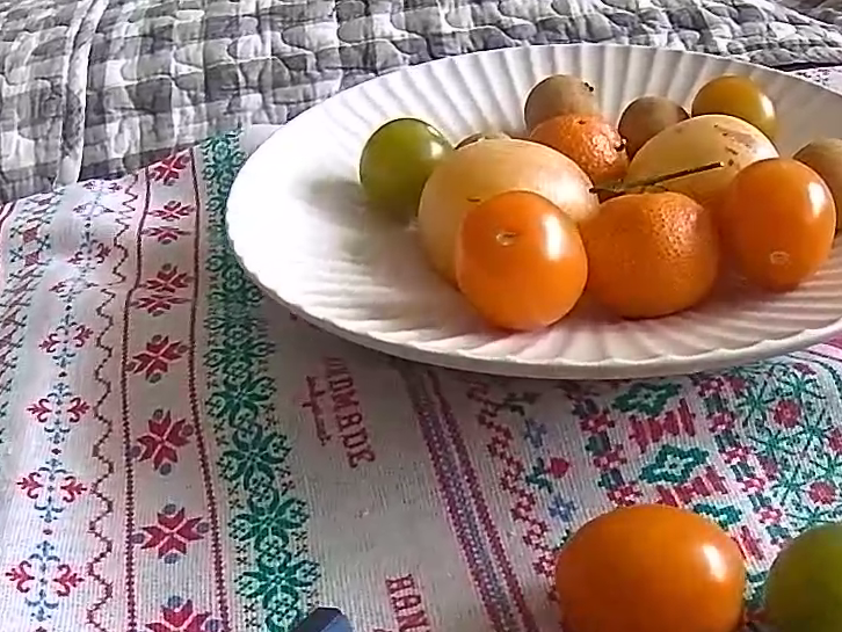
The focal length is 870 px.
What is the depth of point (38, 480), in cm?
18.9
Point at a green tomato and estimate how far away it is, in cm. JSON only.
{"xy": [835, 581], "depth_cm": 15.2}
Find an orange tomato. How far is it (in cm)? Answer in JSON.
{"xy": [520, 267], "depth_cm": 19.0}
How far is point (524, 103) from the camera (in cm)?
30.9
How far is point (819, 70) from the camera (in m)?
0.344
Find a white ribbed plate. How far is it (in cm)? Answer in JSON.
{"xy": [307, 235], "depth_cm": 23.2}
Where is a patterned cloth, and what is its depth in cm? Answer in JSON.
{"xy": [43, 440], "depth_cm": 20.1}
